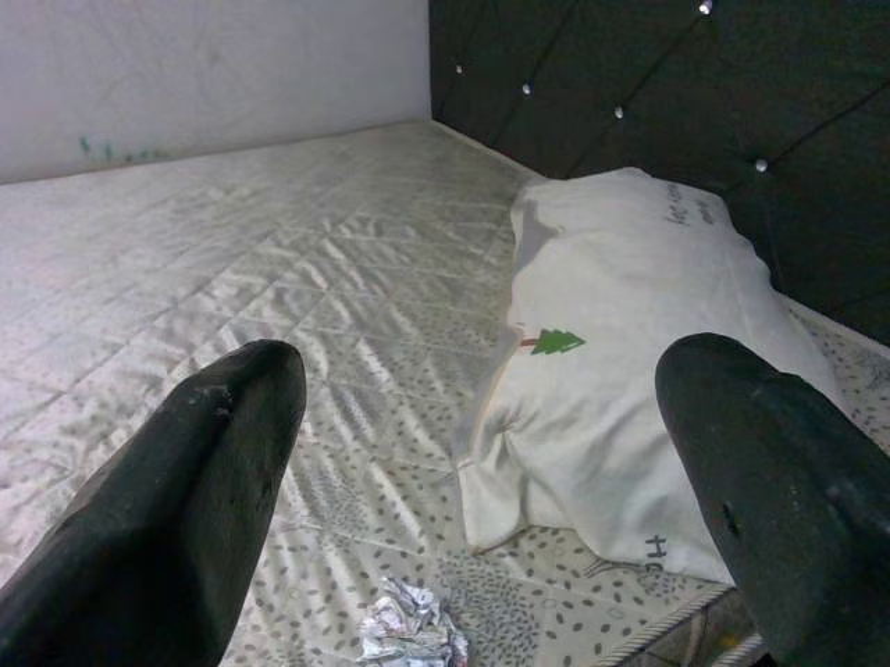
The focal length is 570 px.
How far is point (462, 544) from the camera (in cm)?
50.8
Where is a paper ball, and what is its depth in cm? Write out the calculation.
Location: (412, 627)
Edges: (362, 623), (452, 623)
Apparent size = 452 − 362 = 90 px
Physical size ≈ 7.2 cm
Depth = focal length × physical size ÷ apparent size = 570 × 7.2 ÷ 90 = 45.6 cm
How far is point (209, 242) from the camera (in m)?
0.981
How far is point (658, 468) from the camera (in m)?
0.470
